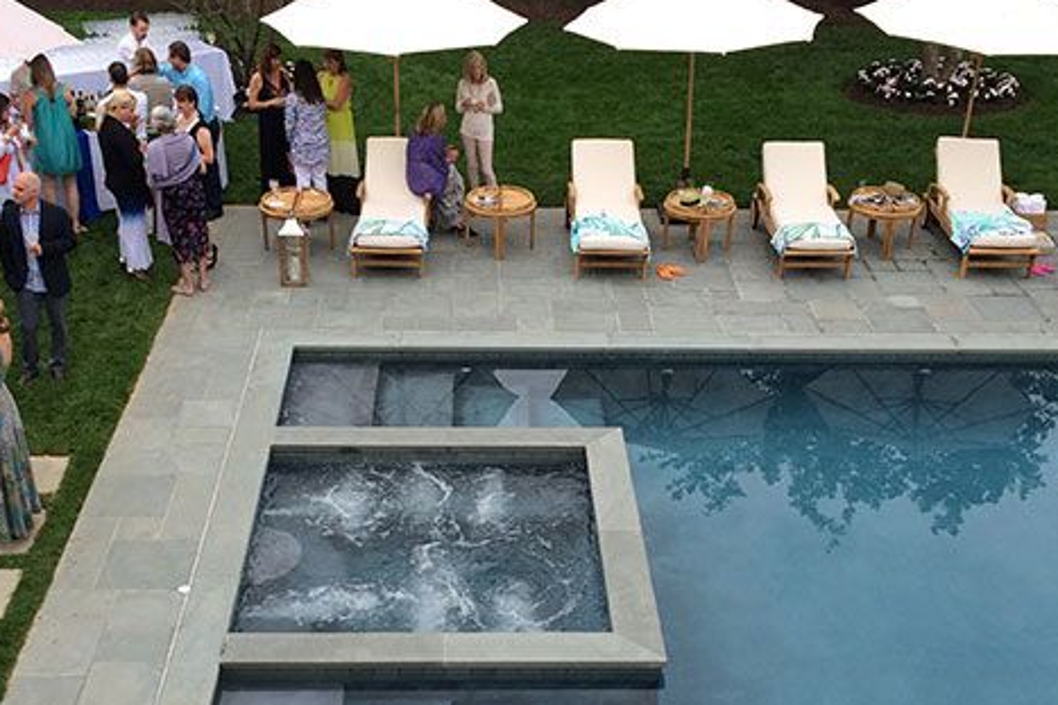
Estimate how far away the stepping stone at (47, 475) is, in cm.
1107.0
